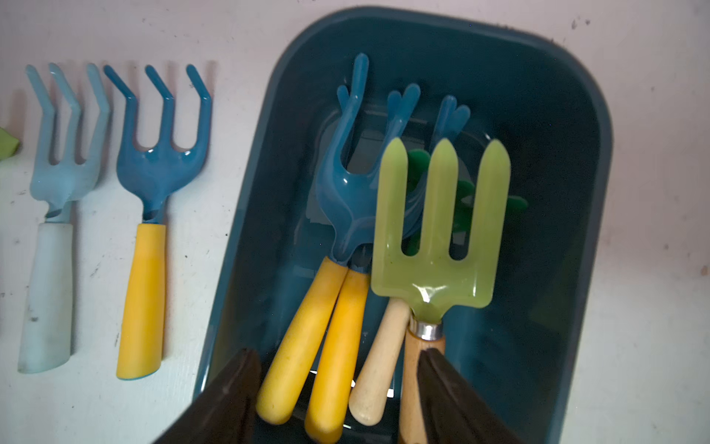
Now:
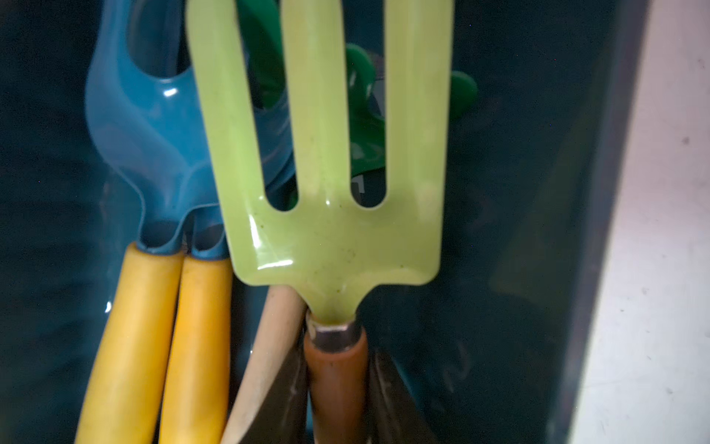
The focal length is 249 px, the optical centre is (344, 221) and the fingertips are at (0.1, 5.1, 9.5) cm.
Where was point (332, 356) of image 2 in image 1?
[425, 342]
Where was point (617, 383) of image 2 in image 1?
[613, 409]
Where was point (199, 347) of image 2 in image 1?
[348, 324]
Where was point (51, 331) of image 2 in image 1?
[261, 301]
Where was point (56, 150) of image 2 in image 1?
[287, 201]
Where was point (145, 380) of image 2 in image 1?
[318, 337]
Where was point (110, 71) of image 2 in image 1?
[328, 168]
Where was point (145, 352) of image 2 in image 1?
[321, 321]
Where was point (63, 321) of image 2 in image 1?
[266, 297]
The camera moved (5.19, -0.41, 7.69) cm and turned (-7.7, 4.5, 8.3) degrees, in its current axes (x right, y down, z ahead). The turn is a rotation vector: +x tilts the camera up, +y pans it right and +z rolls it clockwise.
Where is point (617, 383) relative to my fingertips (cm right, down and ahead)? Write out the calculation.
In image 1: (613, 409)
Lens distortion: small, but non-square pixels can throw off triangulation
Depth by eye ≈ 11.9 cm
Right of the camera ≈ 13.1 cm
Down from the camera ≈ 7.2 cm
Offset = (right, down, depth) − fingertips = (13.1, 7.2, 11.9) − (0.1, 5.1, 9.5) = (13.0, 2.1, 2.4) cm
Between the fingers? no
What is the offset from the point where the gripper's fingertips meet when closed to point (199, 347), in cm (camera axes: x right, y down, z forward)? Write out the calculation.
In image 1: (348, 324)
Lens distortion: small
With the camera's turn undone = (348, 324) rotated by (7.7, -4.5, -8.3) degrees = (341, 287)
Parallax in x = 341 − 199 = 142 px
Pixels from centre = 341 − 344 = -3 px
Depth = (focal length × move right − pixels from centre × move ahead) ÷ parallax = (249 × 5.19 − (-3) × 7.69) ÷ 142 = (1292.31 − (-23.07)) ÷ 142 = 1315.38 ÷ 142 = 9.3 cm
Right of the camera ≈ -5.4 cm
Down from the camera ≈ 4.3 cm
Offset = (right, down, depth) − fingertips = (-5.4, 4.3, 9.3) − (0.1, 5.1, 9.5) = (-5.5, -0.8, -0.2) cm
Between the fingers? no
